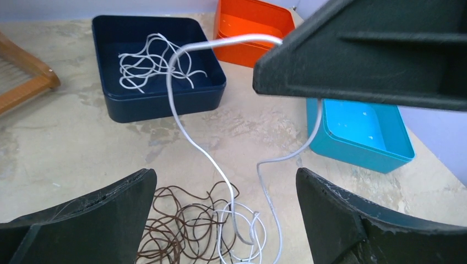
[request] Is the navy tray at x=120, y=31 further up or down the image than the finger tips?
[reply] The navy tray at x=120, y=31 is further up in the image.
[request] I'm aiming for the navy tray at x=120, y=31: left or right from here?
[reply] Easy: left.
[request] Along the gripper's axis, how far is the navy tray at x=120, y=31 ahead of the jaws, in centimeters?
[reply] About 34.1 cm, forward only.
